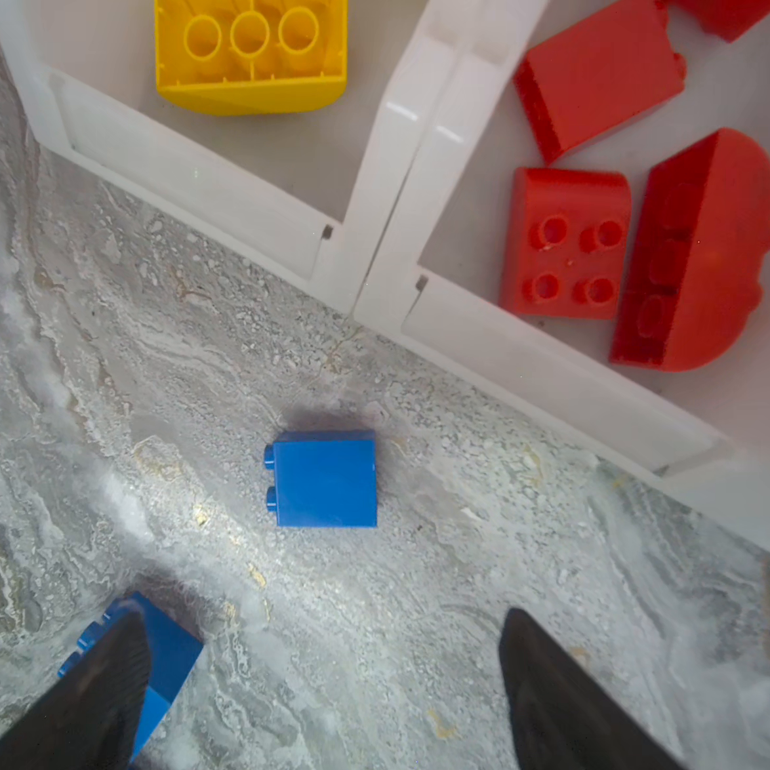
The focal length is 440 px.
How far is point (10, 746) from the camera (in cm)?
6.1
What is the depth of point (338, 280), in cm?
13.2
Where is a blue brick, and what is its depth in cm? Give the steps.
Position in the image: (323, 493)
Opposite edges: (275, 480), (376, 479)
Size in pixels = √((376 - 275)² + (480 - 479)²) = 101 px
Actual size ≈ 3.8 cm
Distance from the camera = focal length · actual size / size in pixels = 440 · 3.8 / 101 = 16.6 cm
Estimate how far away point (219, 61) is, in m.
0.148
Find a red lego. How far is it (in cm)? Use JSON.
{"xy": [708, 214], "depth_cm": 12.3}
